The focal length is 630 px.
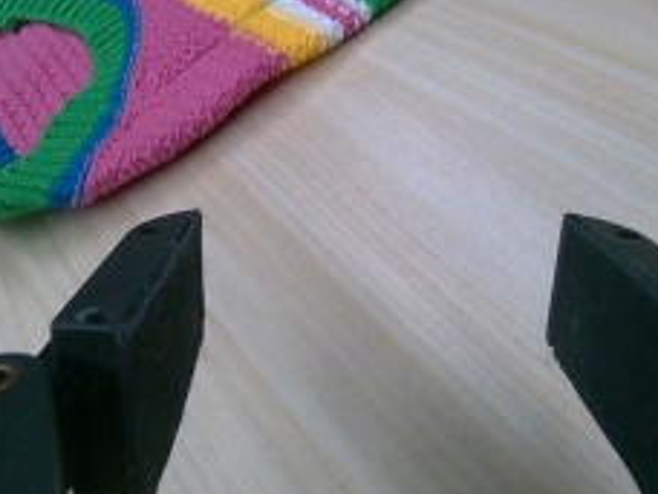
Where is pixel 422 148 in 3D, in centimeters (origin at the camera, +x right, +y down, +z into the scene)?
(2.4, -2.6, 16.3)

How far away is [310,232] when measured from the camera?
0.525 ft

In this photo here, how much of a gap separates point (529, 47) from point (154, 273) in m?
0.132

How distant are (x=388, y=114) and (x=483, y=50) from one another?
0.033 meters

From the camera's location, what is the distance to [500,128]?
0.160 metres

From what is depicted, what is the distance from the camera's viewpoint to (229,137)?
0.183m

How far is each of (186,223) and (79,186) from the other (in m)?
0.091

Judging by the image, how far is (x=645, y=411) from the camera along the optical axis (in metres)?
0.077

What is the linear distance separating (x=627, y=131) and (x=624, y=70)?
20 mm

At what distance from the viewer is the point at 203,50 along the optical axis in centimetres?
19.2

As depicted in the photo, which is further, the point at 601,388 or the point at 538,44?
the point at 538,44

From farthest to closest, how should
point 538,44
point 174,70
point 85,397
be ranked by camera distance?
point 174,70
point 538,44
point 85,397

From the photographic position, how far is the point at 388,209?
0.157m

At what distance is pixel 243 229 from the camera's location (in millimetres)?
166

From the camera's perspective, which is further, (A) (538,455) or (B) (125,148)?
(B) (125,148)

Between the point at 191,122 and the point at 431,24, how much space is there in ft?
0.252

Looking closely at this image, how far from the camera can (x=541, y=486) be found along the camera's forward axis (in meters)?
0.120

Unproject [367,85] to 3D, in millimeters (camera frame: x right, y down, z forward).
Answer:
(11, -47, 179)

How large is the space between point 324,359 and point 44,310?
8.2 cm

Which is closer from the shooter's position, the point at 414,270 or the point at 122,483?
the point at 122,483

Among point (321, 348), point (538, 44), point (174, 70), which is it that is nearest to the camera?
point (321, 348)

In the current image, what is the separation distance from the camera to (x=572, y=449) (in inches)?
4.77

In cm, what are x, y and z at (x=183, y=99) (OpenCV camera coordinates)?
(-4.3, -4.4, 18.3)
